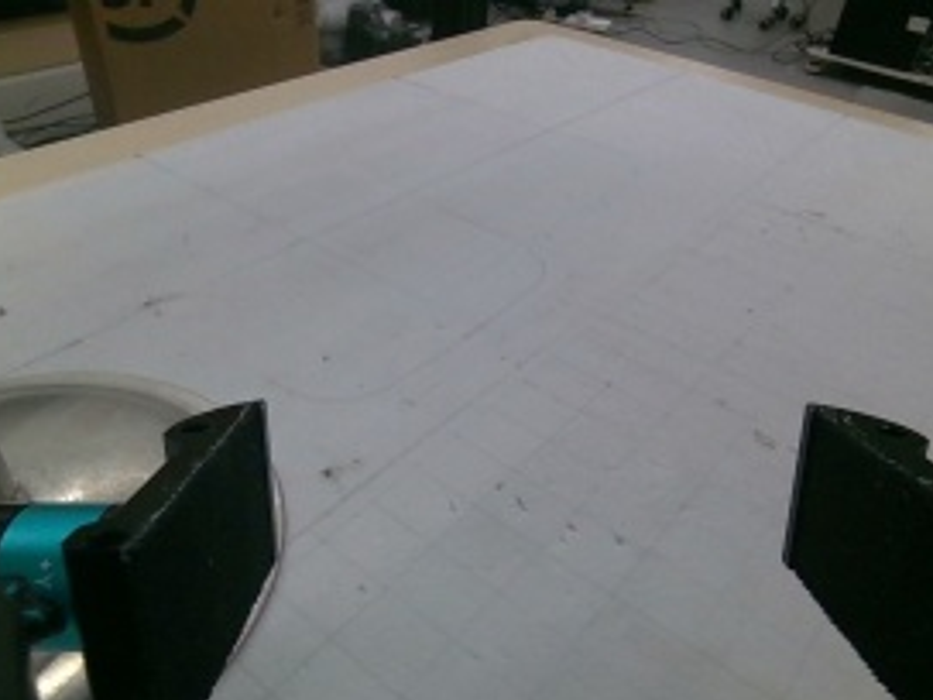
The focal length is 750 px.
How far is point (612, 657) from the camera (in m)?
0.190
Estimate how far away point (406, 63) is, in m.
0.549
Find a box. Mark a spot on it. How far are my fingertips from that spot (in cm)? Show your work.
Where the fingertips would meet: pixel (523, 461), depth ≈ 11.4 cm
Box: pixel (173, 53), depth ≈ 166.1 cm
Forward = object depth - fingertip depth = 166.1 - 11.4 = 154.7 cm
Right of the fingertips ≈ -65.4 cm
Down from the fingertips ≈ -81.3 cm
Straight-line distance = √(forward² + right² + down²) = √(154.7² + (-65.4)² + (-81.3)²) = 186.6 cm
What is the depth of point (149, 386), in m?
0.255
